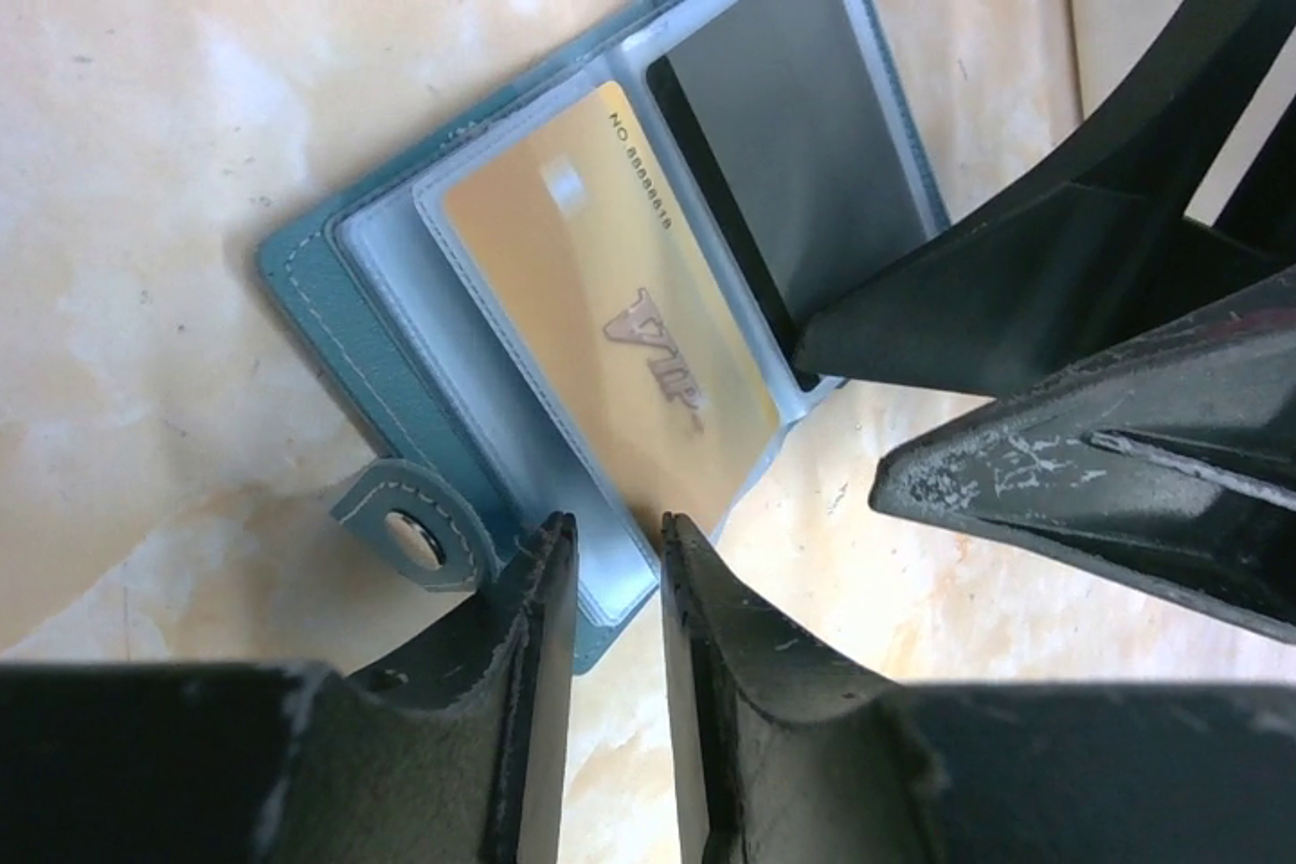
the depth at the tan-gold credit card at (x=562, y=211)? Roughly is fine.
roughly 14 cm
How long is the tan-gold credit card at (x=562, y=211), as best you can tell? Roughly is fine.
roughly 9 cm
